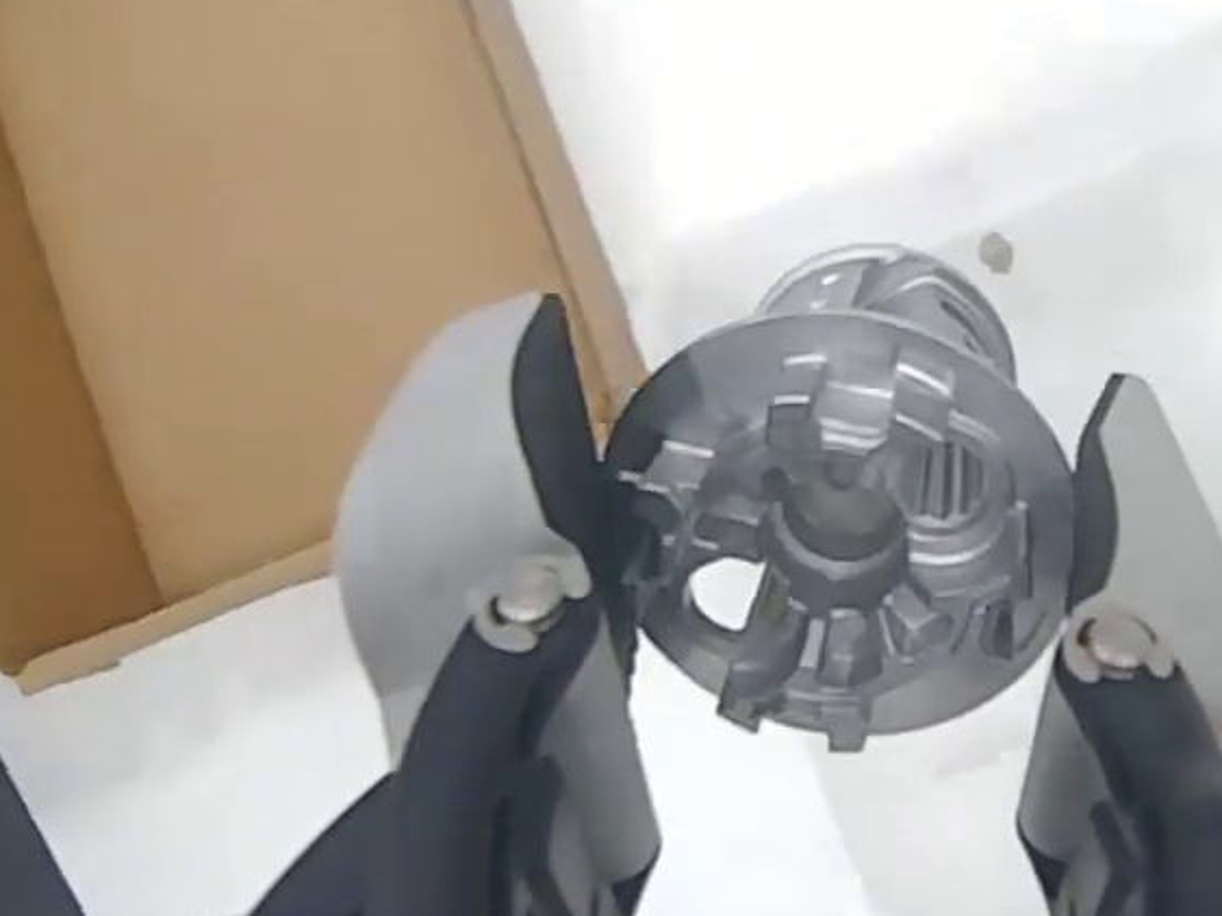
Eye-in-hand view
Pushing it away from the image centre, which direction does the toothed hub go: right or left?
a: left
b: right
=> b: right
If the toothed hub gets towed away from the middle of the image, which side goes first, right or left?
a: left
b: right
=> b: right
